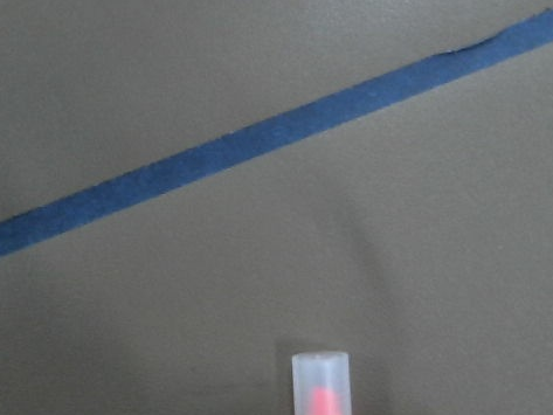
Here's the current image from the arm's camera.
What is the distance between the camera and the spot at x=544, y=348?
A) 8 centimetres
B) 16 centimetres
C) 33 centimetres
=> B)
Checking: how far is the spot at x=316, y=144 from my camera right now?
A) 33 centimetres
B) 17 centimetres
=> B)
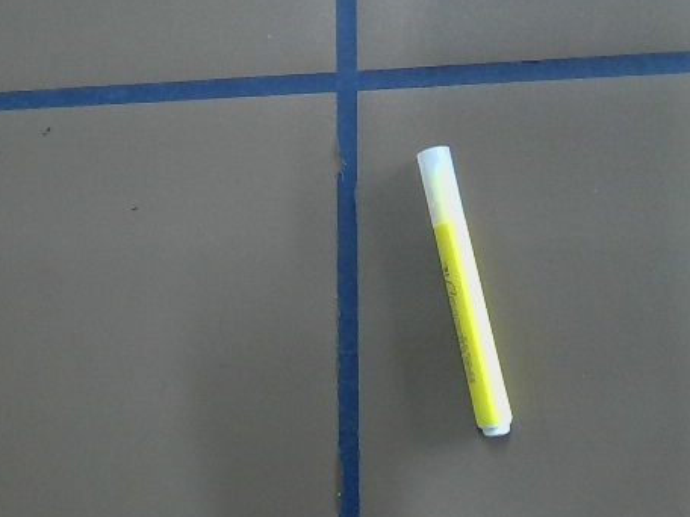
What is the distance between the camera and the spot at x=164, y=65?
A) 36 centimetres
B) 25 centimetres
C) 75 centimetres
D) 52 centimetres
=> A)
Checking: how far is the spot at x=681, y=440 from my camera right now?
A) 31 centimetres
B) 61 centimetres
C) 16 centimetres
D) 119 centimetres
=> A)
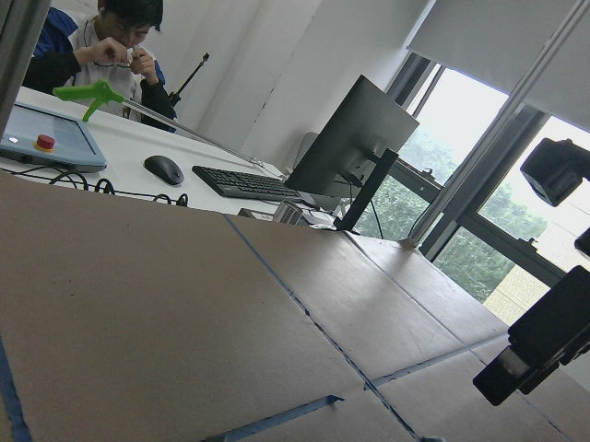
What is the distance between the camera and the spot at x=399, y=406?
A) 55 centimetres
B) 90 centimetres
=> A)
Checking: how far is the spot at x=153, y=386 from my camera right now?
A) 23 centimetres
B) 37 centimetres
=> B)
